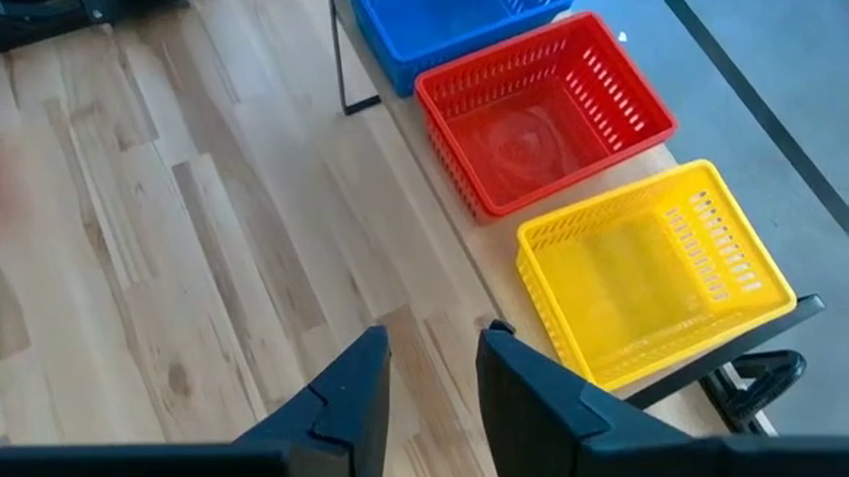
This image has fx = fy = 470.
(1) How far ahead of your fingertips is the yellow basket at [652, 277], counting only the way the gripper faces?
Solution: 230 mm
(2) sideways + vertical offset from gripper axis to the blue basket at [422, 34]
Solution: 16 mm right, then 99 mm up
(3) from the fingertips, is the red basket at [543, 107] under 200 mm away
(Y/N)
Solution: N
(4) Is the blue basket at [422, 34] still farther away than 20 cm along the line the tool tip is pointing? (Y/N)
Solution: Y
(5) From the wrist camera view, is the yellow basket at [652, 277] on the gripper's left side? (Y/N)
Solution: N
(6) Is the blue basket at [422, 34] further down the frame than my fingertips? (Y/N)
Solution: N
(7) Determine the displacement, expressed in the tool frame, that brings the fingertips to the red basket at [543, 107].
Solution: 117 mm right, then 40 mm up, then 322 mm forward
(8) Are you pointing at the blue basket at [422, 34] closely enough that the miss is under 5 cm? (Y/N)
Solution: N
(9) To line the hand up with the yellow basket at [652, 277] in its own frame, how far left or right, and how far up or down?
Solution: 185 mm right, then 78 mm down
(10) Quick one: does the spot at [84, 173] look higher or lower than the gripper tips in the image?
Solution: higher
